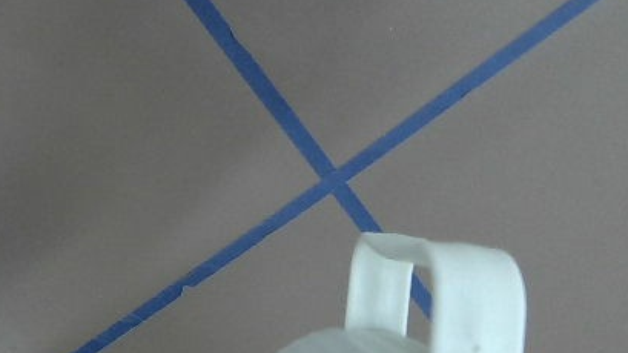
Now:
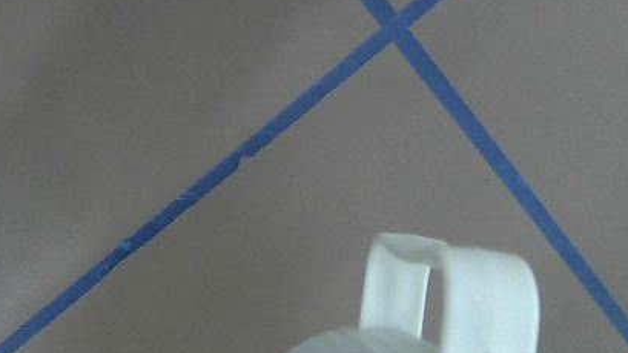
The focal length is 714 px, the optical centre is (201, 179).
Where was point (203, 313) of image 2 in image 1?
out of view
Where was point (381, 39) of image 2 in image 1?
[320, 190]
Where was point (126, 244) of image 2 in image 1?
out of view
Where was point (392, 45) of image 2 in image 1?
[330, 196]
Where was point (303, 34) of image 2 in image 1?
[247, 181]
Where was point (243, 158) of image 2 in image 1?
[185, 288]
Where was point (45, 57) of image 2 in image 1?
[2, 187]
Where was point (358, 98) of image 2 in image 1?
[297, 241]
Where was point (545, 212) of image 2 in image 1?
out of view
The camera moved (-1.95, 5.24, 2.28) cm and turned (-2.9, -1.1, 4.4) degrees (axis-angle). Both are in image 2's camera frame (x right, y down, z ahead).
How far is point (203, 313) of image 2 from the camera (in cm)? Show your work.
Same point in image 1: out of view, so can't triangulate
Estimated depth: about 42.4 cm
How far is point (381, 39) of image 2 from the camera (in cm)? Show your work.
Same point in image 1: (320, 190)
Lens distortion: small
With the camera's turn undone = (320, 190) rotated by (2.9, 1.1, -4.4) degrees = (333, 144)
Shift in y = 144 - 39 = 105 px
Pixels from centre = 144 - 179 = -35 px
Depth = (focal length * move down - pixels from centre * move ahead) / shift = (714 * 5.24 - (-35) * 2.28) / 105 = (3741.36 - (-79.8)) / 105 = 3821.16 / 105 = 36.4 cm
